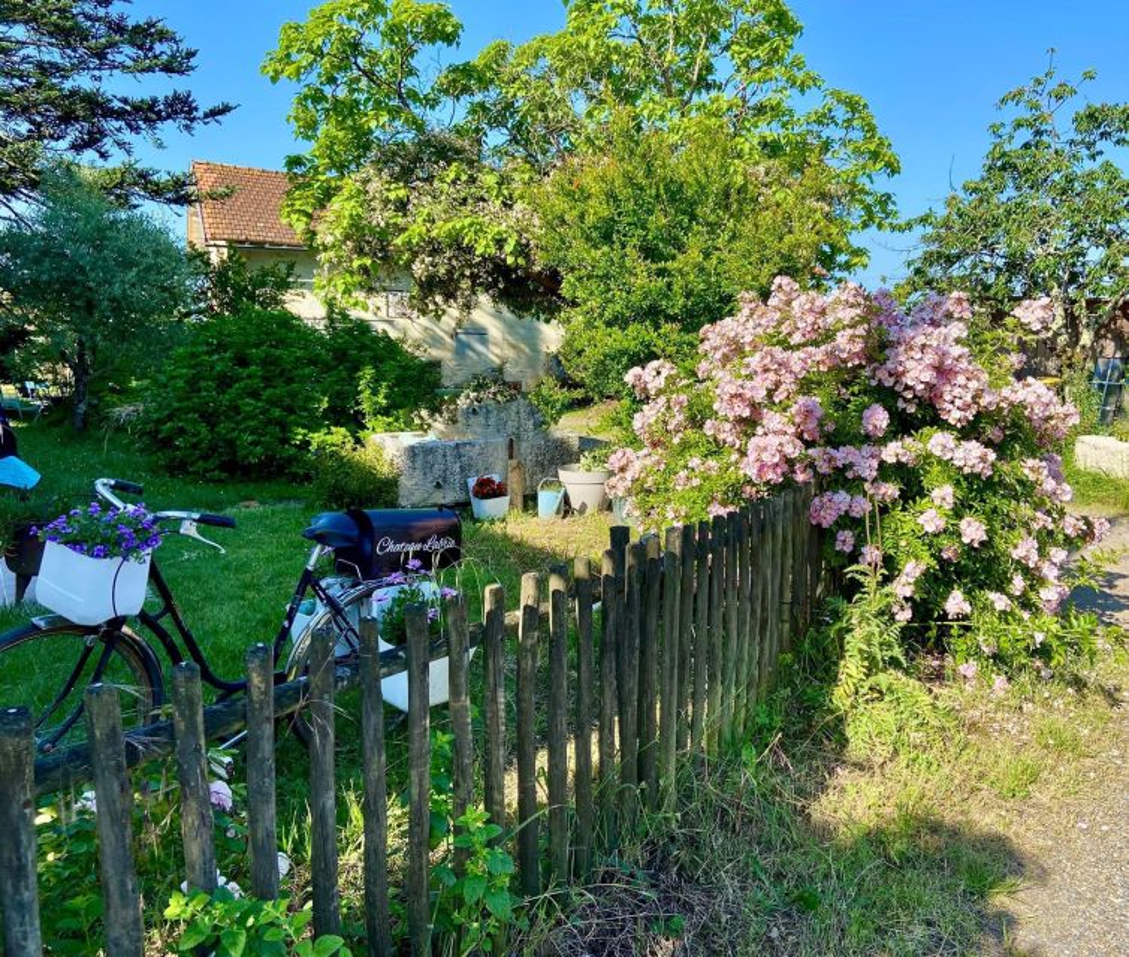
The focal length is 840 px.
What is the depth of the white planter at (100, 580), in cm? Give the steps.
Opposite edges: (34, 583), (147, 583)
Physical span: about 35.6 cm
Apparent span = 147 - 34 = 113 px
Distance from the camera = focal length * physical span / apparent span = 840 * 35.6 / 113 = 264.6 cm
